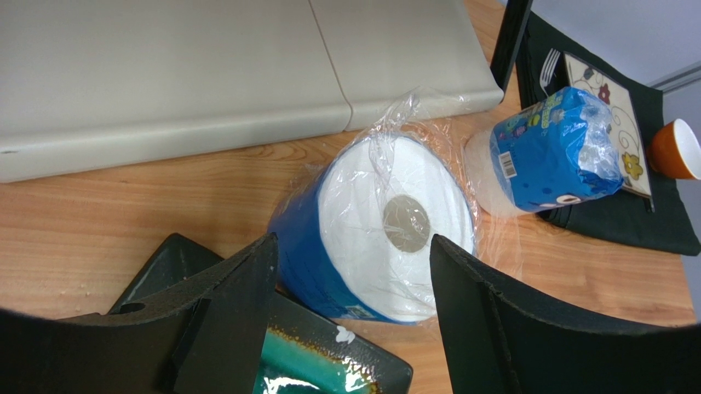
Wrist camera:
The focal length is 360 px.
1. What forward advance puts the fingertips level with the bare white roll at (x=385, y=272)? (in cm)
1.2
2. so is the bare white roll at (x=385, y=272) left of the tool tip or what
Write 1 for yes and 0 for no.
0
